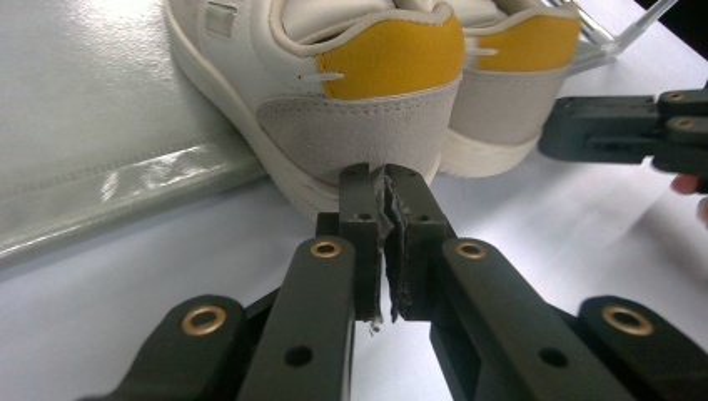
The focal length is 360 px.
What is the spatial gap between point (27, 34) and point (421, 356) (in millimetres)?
203

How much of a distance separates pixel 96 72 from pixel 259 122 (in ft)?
0.29

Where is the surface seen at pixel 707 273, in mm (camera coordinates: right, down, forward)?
(198, 41, 201)

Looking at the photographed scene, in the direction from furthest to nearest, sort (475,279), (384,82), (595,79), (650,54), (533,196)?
(650,54) → (595,79) → (533,196) → (384,82) → (475,279)

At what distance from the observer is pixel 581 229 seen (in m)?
0.19

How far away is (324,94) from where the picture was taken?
0.09 meters

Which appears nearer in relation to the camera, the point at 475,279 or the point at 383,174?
the point at 475,279

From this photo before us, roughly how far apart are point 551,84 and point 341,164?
0.278ft

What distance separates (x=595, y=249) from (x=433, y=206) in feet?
0.48

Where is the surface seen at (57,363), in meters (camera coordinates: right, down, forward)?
(-0.083, 0.046, 0.101)

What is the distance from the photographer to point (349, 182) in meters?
0.10

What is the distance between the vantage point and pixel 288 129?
0.338 ft

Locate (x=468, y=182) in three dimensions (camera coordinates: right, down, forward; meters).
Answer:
(0.058, -0.008, 0.181)

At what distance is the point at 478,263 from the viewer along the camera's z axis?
0.07 m

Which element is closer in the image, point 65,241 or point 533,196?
point 65,241

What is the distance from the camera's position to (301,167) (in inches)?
4.46

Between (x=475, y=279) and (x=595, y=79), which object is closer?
(x=475, y=279)

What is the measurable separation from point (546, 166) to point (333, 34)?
16.4 centimetres

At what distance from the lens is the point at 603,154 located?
149 millimetres

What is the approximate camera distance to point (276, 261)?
0.13m

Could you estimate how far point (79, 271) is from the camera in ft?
0.37

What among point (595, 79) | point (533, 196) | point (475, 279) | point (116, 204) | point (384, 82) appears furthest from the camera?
point (595, 79)

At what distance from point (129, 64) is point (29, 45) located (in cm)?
3.6
